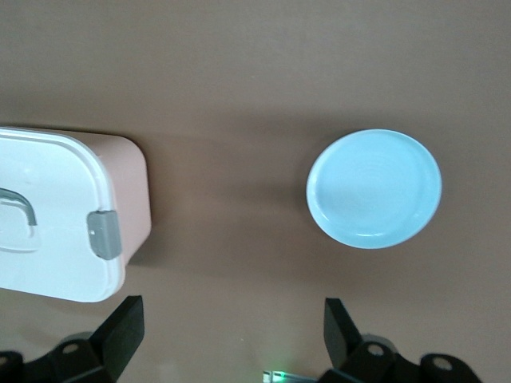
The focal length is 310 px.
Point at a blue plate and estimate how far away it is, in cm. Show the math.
Location: (373, 188)
Endpoints: (306, 189), (441, 189)
Size in the image = 441 − 306 = 135 px
True size ≈ 18.8 cm
Distance = focal length × true size ÷ size in the image = 310 × 18.8 ÷ 135 = 43.2 cm
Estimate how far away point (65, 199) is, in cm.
37.5
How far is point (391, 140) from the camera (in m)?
0.424
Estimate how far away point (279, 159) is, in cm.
47.2
